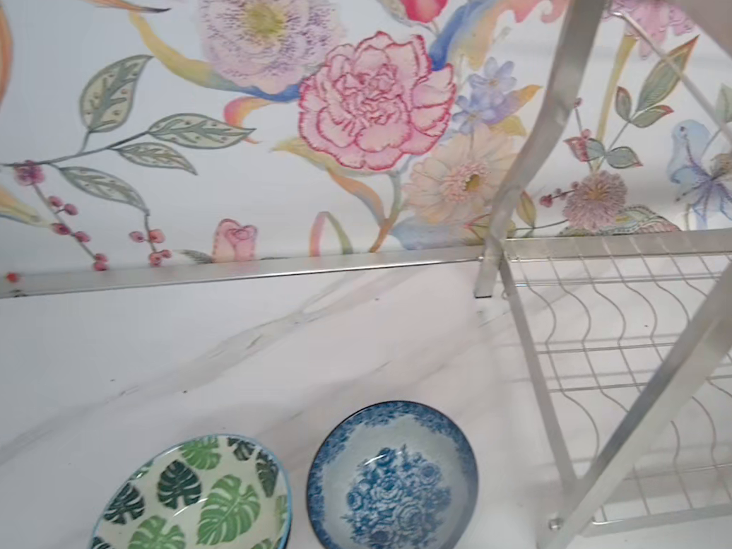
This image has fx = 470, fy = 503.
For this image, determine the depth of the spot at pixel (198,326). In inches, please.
I'd estimate 20.0 inches.
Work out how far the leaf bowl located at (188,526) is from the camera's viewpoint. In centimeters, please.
The depth is 35.7 centimeters.
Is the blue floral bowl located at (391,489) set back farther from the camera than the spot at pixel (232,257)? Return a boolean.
false
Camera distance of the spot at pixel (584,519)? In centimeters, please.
About 29.5 centimeters.
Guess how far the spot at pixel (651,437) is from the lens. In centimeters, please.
Roughly 21.5 centimeters from the viewpoint.
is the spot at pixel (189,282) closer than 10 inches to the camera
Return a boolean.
false
